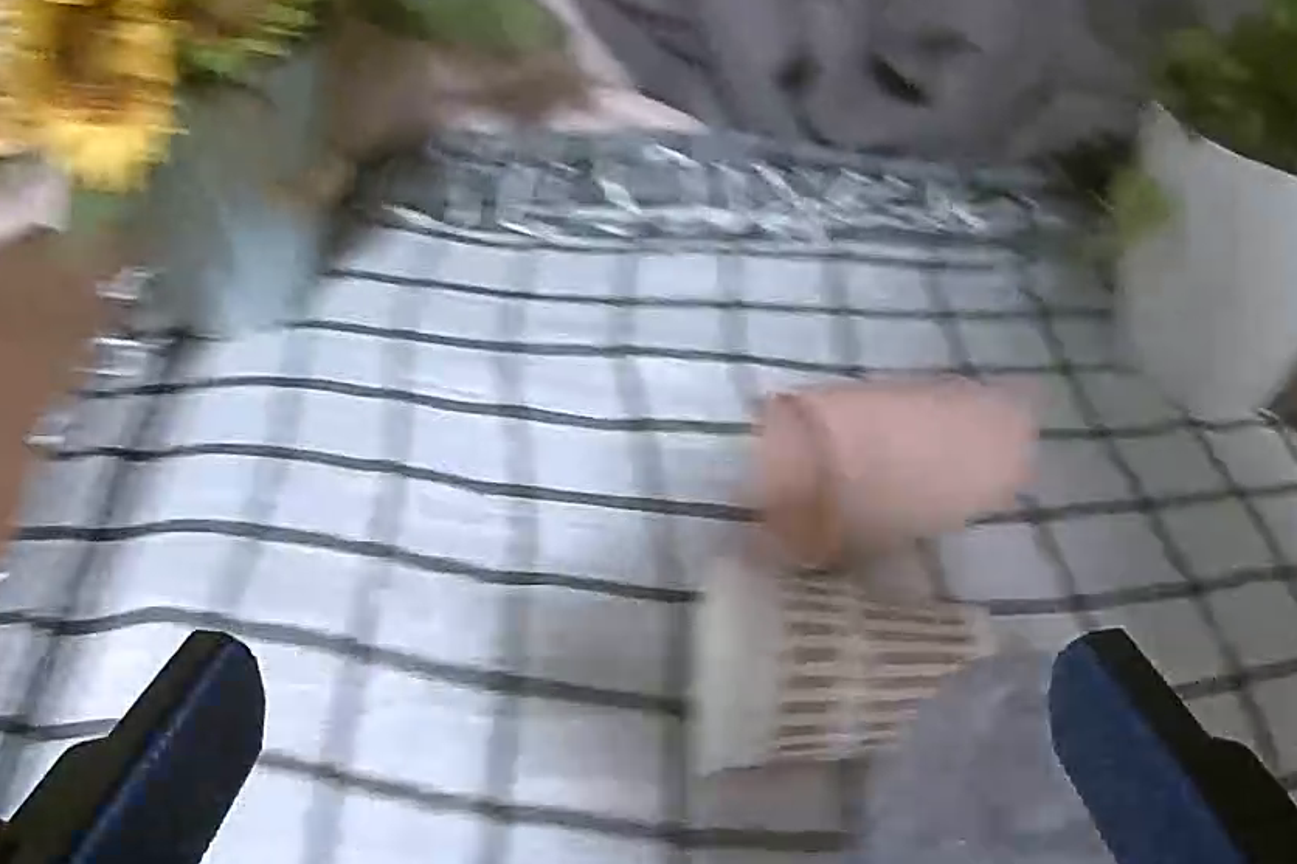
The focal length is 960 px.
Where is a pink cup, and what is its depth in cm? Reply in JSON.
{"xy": [869, 467], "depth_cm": 35.5}
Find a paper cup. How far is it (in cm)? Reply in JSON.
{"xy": [801, 663], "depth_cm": 28.3}
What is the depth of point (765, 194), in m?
0.602
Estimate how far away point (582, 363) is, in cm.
50.2
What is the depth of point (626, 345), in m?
0.515
